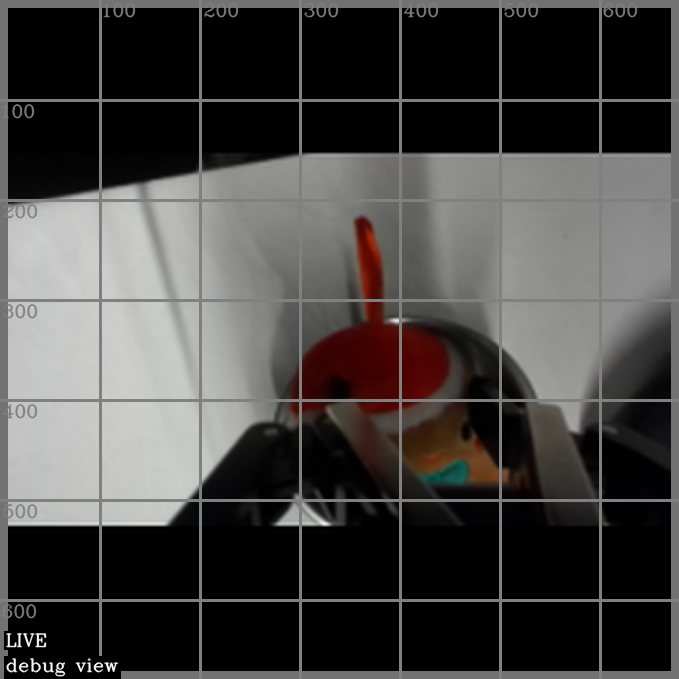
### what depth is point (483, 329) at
The depth of point (483, 329) is 207 mm.

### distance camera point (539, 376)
The photo places point (539, 376) at a depth of 214 mm.

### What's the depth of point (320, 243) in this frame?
The z-distance from the camera to point (320, 243) is 195 mm.

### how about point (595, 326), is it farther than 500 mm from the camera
nope

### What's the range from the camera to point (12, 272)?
Along the camera's viewing axis, point (12, 272) is 205 mm out.

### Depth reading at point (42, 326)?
In camera coordinates, point (42, 326) has a depth of 214 mm.

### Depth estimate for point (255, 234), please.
The estimated depth of point (255, 234) from the camera is 195 mm.

